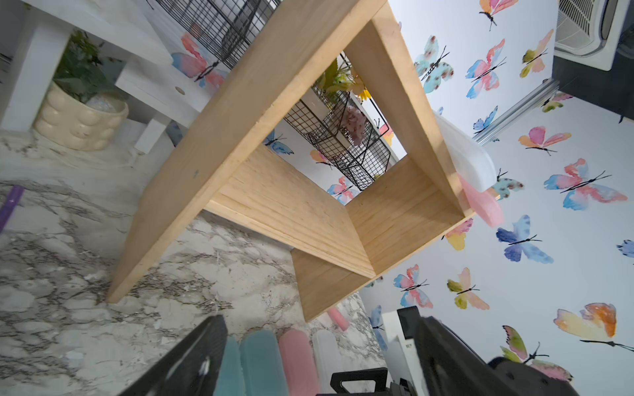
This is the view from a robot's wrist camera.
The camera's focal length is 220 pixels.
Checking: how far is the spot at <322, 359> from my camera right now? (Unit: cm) 50.0 centimeters
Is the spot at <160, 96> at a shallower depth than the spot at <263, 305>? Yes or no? Yes
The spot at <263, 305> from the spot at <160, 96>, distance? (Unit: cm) 40.2 centimeters
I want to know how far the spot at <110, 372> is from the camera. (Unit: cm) 25.1 centimeters
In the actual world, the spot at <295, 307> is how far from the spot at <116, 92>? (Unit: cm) 51.9 centimeters
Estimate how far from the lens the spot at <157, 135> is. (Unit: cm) 42.9 centimeters
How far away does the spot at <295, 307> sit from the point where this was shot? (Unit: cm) 53.6 centimeters
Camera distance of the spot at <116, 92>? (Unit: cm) 36.2 centimeters
